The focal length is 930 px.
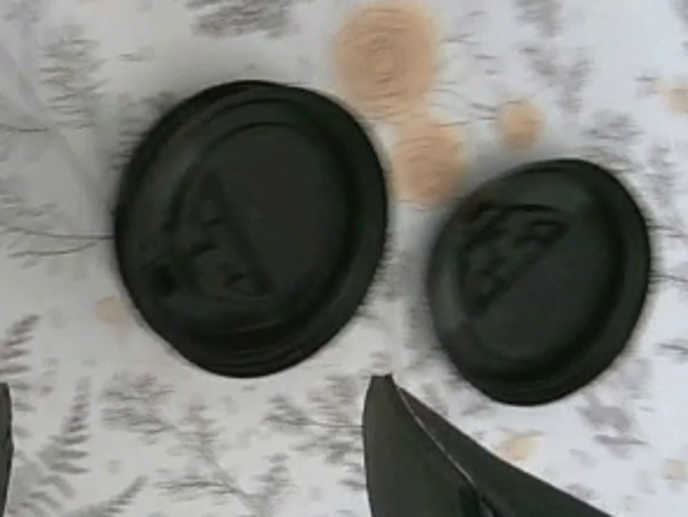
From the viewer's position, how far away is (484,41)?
34.2 centimetres

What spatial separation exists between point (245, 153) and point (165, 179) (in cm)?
2.7

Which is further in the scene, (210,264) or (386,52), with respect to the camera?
(386,52)

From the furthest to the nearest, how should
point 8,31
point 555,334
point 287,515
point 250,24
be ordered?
point 555,334, point 287,515, point 250,24, point 8,31

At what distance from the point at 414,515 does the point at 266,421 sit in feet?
0.747

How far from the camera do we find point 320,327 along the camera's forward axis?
312mm

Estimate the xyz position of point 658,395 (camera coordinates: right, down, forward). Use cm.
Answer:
(12.7, 5.6, 39.9)

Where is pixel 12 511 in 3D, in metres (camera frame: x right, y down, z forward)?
(-0.116, 0.089, 0.308)

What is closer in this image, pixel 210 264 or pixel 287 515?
pixel 210 264

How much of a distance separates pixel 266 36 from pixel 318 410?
0.135m

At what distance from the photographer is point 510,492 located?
0.330ft

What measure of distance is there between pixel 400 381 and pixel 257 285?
8.1cm

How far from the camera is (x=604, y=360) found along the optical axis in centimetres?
37.0

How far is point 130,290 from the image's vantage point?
0.274 m

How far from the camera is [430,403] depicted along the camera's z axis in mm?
361

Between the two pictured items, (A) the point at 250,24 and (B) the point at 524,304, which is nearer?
(A) the point at 250,24

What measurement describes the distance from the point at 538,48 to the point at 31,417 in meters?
0.224

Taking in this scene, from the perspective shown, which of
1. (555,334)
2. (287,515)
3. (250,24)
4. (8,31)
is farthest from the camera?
(555,334)

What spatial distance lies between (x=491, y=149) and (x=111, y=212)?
14.6cm

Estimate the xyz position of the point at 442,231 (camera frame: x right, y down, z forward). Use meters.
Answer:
(0.034, -0.010, 0.344)

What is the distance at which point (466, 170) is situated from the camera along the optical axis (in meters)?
0.348

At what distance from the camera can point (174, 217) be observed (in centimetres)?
28.1

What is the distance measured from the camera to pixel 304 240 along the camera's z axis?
1.008ft
